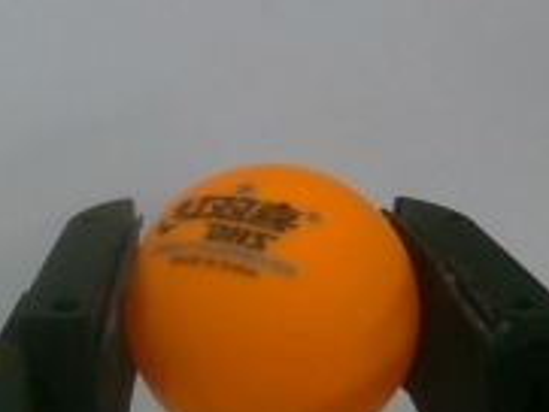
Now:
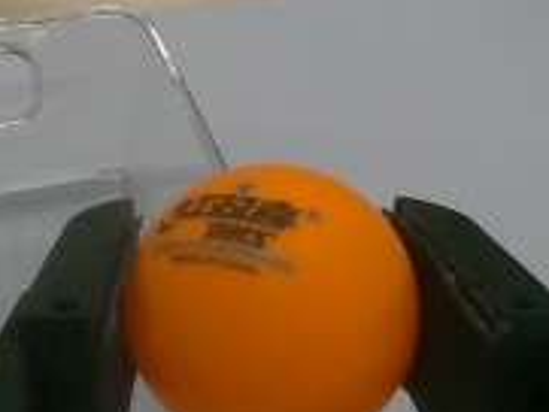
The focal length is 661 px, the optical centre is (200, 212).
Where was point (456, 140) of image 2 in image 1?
[90, 124]
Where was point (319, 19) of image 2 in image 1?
out of view
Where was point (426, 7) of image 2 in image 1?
out of view
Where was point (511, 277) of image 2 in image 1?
on the gripper
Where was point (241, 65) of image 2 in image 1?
out of view
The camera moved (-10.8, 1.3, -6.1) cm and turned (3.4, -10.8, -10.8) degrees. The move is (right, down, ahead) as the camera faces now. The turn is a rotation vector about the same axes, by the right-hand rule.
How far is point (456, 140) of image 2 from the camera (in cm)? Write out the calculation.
In image 1: (90, 124)
Lens distortion: small
Without the rotation = (90, 124) rotated by (-3.4, 10.8, 10.8) degrees = (230, 157)
Disparity in x = 230 - 456 = -226 px
Pixels from centre = 230 - 200 = 30 px
Depth = (focal length * move right - pixels from centre * move ahead) / disparity = (661 * (-10.8) - 30 * (-6.1)) / (-226) = (-7138.8 - (-183)) / (-226) = -6955.8 / (-226) = 30.8 cm
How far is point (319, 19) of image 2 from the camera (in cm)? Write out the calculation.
In image 1: out of view, so can't triangulate
Depth by eye: about 35.4 cm
